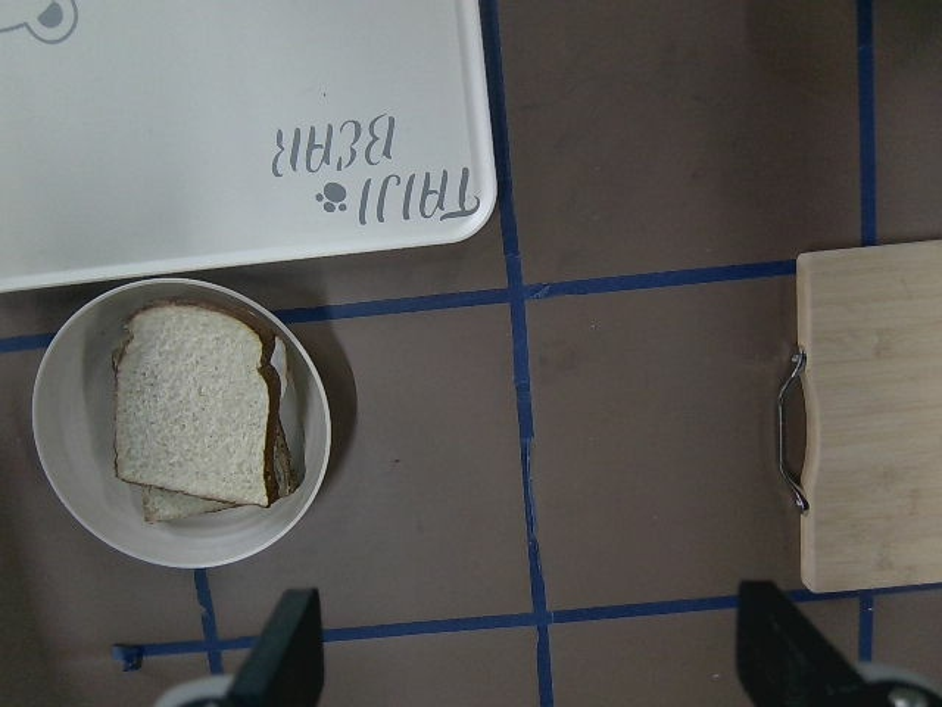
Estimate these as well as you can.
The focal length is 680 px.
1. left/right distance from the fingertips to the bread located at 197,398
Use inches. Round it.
left by 7 in
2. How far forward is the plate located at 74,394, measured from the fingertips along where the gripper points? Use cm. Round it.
31 cm
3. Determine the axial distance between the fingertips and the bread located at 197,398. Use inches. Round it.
11 in
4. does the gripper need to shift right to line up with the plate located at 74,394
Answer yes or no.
no
